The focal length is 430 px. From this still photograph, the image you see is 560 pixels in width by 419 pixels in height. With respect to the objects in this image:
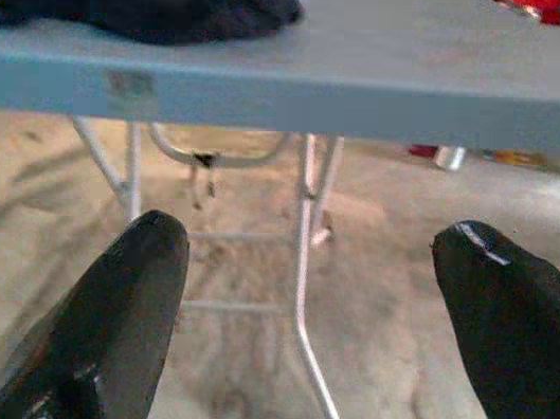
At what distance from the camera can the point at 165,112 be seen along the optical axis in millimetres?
275

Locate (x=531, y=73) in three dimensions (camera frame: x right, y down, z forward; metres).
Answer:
(0.185, -0.100, 0.315)

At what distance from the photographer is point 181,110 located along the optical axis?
0.900 feet

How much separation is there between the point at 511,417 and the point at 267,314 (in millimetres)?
1007

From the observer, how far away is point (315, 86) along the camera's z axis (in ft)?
0.903

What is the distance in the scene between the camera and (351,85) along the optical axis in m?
0.276

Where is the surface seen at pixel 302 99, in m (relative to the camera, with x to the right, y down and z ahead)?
(0.014, -0.071, 0.276)

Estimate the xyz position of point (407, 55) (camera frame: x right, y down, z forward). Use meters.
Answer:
(0.096, -0.117, 0.325)

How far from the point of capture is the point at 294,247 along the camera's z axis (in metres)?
0.845

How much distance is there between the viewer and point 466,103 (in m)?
0.281

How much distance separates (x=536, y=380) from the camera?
6.6cm

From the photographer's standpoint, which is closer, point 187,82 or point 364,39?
point 187,82

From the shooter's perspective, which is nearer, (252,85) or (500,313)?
(500,313)

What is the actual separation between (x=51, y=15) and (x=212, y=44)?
123mm

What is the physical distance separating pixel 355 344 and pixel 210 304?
363mm

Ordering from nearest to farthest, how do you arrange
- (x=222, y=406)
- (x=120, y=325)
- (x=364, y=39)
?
1. (x=120, y=325)
2. (x=364, y=39)
3. (x=222, y=406)

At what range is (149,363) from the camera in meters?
0.074

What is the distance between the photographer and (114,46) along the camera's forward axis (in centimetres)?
28.0

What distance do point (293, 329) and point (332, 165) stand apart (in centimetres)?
34.4

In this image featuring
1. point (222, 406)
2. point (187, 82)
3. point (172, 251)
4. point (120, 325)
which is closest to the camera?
point (120, 325)

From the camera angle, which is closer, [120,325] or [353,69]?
[120,325]

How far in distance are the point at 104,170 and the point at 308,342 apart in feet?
1.779

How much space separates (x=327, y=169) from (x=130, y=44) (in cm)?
58.6
